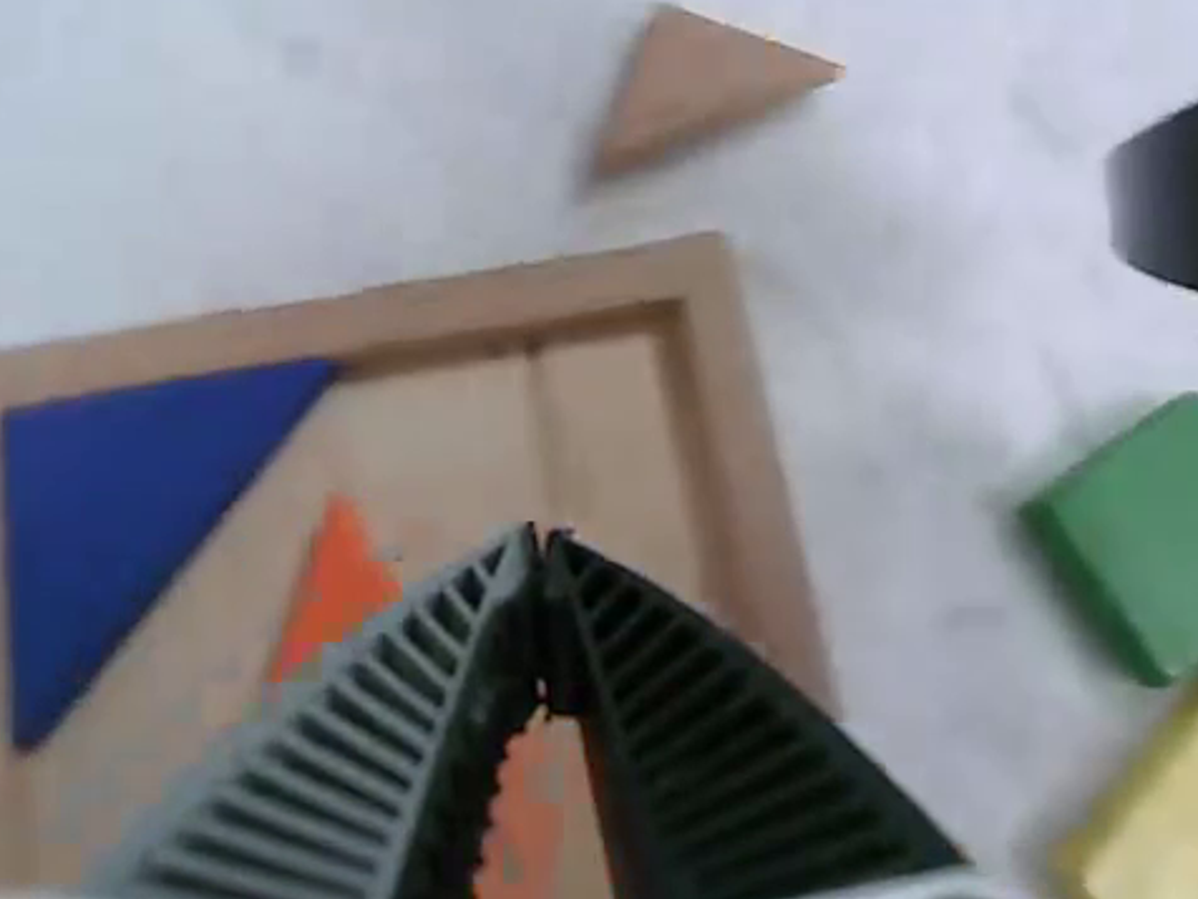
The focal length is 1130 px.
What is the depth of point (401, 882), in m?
0.081
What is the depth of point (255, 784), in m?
0.090
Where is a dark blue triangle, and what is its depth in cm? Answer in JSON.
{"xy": [119, 484], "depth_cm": 17.6}
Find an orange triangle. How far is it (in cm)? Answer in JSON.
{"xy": [700, 76], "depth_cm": 21.0}
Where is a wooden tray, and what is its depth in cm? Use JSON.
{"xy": [580, 391], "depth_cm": 18.9}
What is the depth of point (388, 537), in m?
0.179
